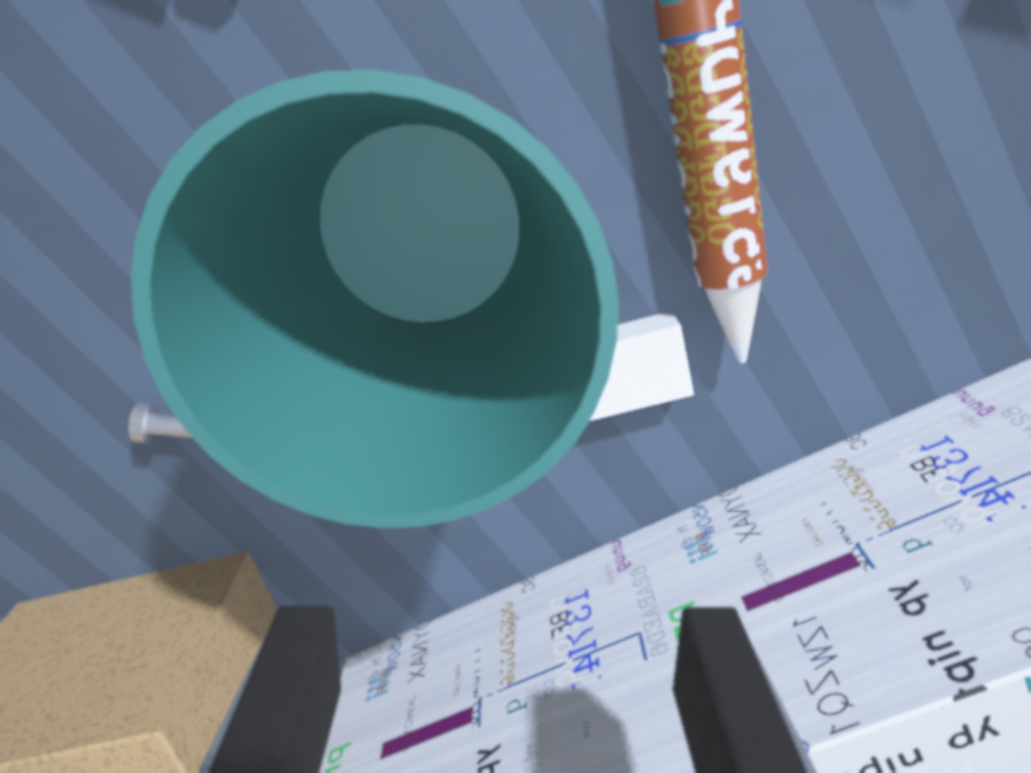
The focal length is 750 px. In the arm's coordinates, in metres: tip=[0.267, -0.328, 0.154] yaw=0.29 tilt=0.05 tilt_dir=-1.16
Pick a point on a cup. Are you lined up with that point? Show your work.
Cup: at (374, 298)
Going straight down, the gripper lands at: (504, 420)
Error right in the image ≈ -0.034 m
Error up in the image ≈ 0.038 m
Image right, in the arm's axes = (cos(yaw), sin(yaw)) = (cos(0.29), sin(0.29)) = (0.958, 0.286)
Image up, in the arm's axes = (-sin(yaw), cos(yaw)) = (-0.286, 0.958)
Move = error right × image right + error up × image up = -0.034 × (0.958, 0.286) + 0.038 × (-0.286, 0.958) = (-0.043, 0.027) m
Target = tip + move = (0.267, -0.328) + (-0.043, 0.027) = (0.224, -0.301) m
Length of the move = √((-0.043)² + 0.027²) = 0.051 m
Lined up (within 0.02 m)? 0.051 ≥ 0.02, so no
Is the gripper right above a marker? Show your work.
Marker: at (716, 155)
Going straight down, the gripper lands at: (504, 420)
Error right in the image ≈ 0.047 m
Error up in the image ≈ 0.078 m
Image right, in the arm's axes = (cos(yaw), sin(yaw)) = (cos(0.29), sin(0.29)) = (0.958, 0.286)
Image up, in the arm's axes = (-sin(yaw), cos(yaw)) = (-0.286, 0.958)
Move = error right × image right + error up × image up = 0.047 × (0.958, 0.286) + 0.078 × (-0.286, 0.958) = (0.023, 0.088) m
Target = tip + move = (0.267, -0.328) + (0.023, 0.088) = (0.290, -0.240) m
Length of the move = √(0.023² + 0.088²) = 0.091 m
Lined up (within 0.02 m)? 0.091 ≥ 0.02, so no
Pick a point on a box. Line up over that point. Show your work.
Box: at (820, 585)
Going straight down, the gripper lands at: (504, 420)
Error right in the image ≈ 0.077 m
Error up in the image ≈ -0.020 m
Image right, in the arm's axes = (cos(yaw), sin(yaw)) = (cos(0.29), sin(0.29)) = (0.958, 0.286)
Image up, in the arm's axes = (-sin(yaw), cos(yaw)) = (-0.286, 0.958)
Move = error right × image right + error up × image up = 0.077 × (0.958, 0.286) + (-0.020) × (-0.286, 0.958) = (0.079, 0.003) m
Target = tip + move = (0.267, -0.328) + (0.079, 0.003) = (0.346, -0.325) m
Length of the move = √(0.079² + 0.003²) = 0.079 m
Lined up already (within 0.02 m)? 0.079 ≥ 0.02, so no
